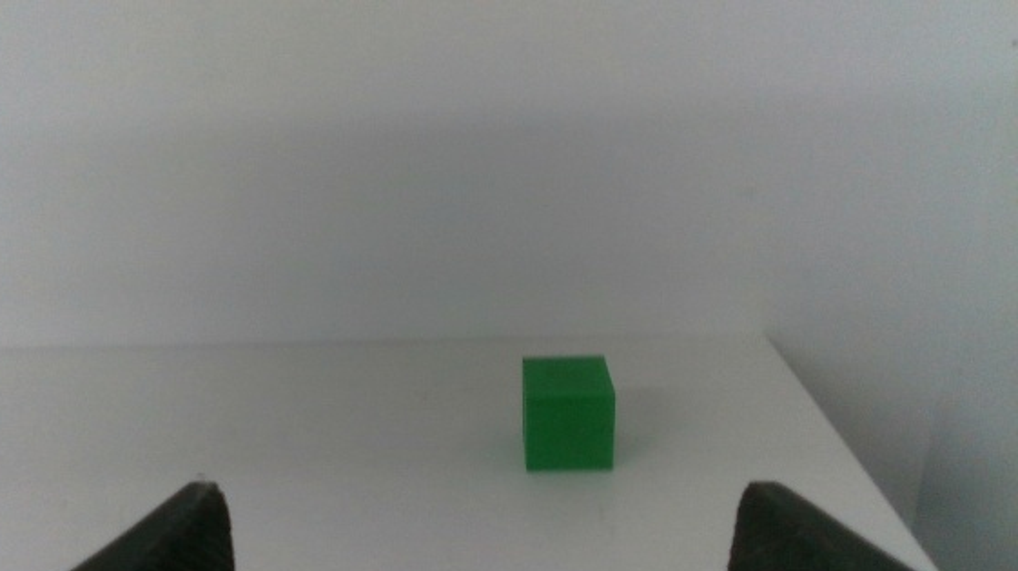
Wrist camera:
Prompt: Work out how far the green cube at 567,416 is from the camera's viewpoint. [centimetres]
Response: The depth is 46.2 centimetres.

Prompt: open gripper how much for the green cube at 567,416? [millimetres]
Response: roughly 51 millimetres

